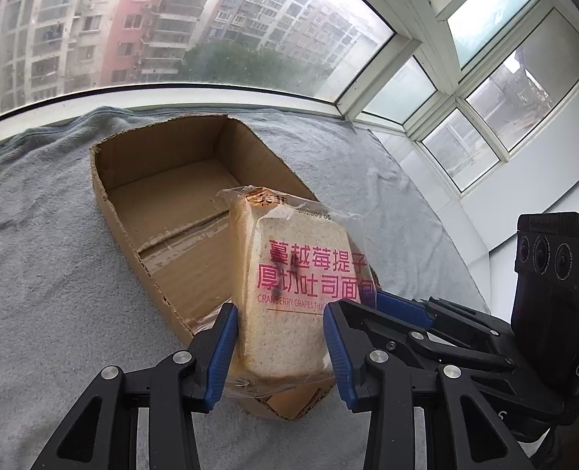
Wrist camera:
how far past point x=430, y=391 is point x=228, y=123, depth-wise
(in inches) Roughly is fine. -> 8in.
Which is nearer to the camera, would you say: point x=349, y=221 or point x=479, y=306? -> Point x=349, y=221.
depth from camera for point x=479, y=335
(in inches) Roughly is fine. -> 4in.
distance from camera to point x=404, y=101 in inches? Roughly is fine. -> 34in.
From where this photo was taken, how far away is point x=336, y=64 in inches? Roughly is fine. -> 19in.
